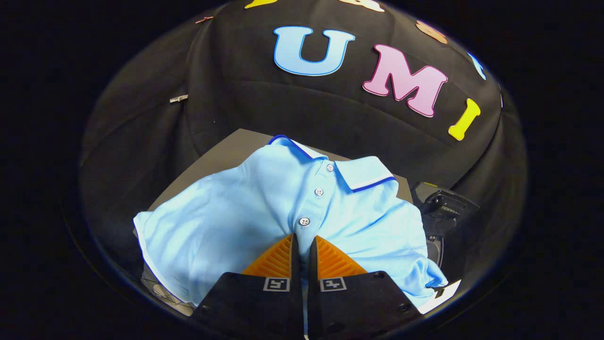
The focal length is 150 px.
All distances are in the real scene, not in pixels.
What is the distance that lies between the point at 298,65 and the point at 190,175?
2.044 ft

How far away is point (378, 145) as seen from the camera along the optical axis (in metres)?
0.709

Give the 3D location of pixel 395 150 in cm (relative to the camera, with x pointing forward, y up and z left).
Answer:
(70.1, 13.2, -47.5)

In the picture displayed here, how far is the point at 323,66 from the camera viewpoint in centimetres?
47.8

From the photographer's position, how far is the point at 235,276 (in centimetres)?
6.0

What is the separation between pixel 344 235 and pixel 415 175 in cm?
90.0

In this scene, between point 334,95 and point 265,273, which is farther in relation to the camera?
point 334,95

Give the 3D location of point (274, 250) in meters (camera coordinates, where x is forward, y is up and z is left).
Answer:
(0.108, -0.074, 0.026)

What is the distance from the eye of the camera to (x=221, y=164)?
0.758 feet

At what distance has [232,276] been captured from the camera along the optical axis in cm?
6.0

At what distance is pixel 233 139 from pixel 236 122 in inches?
23.69

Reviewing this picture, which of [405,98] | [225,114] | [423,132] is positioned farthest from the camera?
[225,114]

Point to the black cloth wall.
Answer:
[283, 108]

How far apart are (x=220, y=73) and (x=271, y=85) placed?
33.4 cm

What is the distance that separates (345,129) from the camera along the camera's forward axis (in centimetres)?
68.9

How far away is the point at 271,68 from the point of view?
50.9 cm

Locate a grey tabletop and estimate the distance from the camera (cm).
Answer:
(222, 156), 24.4 cm

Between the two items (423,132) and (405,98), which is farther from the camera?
(423,132)

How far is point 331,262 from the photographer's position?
3.68 inches
